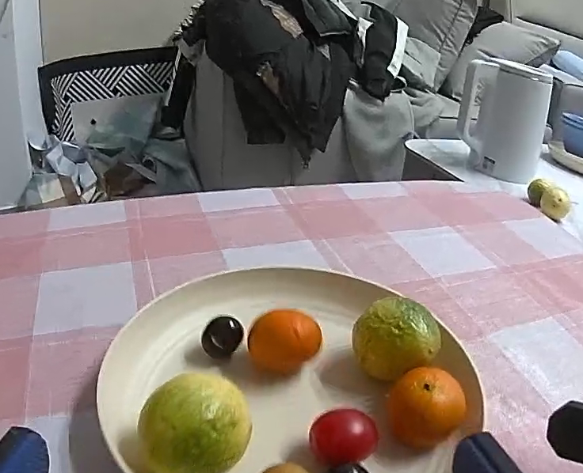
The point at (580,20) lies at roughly 204.4 centimeters from the camera.
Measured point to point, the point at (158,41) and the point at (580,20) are 207.5 centimeters apart.
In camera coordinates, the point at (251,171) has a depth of 119.0 centimeters.
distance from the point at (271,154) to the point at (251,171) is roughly 6.4 centimeters
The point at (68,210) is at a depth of 43.2 centimeters.
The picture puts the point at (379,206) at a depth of 48.9 centimeters.
